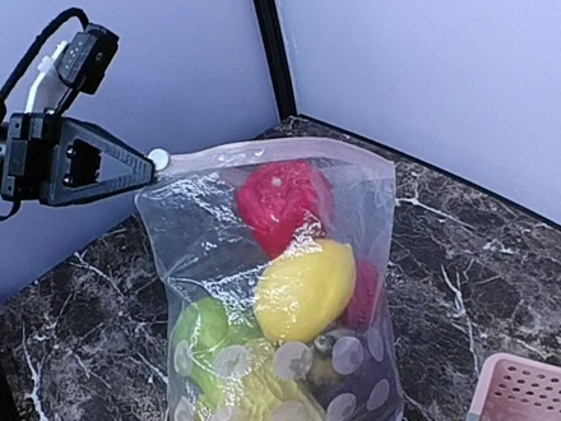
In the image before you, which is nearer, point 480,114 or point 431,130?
point 480,114

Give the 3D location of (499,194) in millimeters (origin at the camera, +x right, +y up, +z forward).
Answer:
(346, 28, 634)

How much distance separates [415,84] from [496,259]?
0.301 m

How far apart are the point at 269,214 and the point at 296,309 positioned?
6.6 cm

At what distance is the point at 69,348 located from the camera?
0.518 meters

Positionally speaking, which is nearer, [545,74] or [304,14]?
[545,74]

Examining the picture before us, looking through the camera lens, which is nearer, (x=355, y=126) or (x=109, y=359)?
(x=109, y=359)

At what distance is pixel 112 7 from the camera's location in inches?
23.94

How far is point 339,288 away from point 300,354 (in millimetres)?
49

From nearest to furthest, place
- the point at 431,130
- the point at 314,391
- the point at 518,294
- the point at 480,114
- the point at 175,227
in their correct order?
the point at 314,391 → the point at 175,227 → the point at 518,294 → the point at 480,114 → the point at 431,130

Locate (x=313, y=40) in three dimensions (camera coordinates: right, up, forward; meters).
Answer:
(0.067, 0.318, 0.780)

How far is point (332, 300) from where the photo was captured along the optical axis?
0.277 m

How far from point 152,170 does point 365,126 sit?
0.577 meters

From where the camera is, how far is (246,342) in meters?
0.273

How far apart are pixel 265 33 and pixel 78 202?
0.644 m

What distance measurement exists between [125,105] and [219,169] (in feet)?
1.528

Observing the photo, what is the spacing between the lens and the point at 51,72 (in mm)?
288

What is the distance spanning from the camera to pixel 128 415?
43.5cm

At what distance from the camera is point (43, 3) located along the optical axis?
530mm

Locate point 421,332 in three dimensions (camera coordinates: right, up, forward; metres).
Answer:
(0.164, -0.136, 0.470)

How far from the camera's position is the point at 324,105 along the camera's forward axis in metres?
0.859

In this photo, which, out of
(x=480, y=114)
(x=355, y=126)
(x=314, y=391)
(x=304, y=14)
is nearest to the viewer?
(x=314, y=391)

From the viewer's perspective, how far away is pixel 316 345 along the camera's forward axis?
0.900 feet
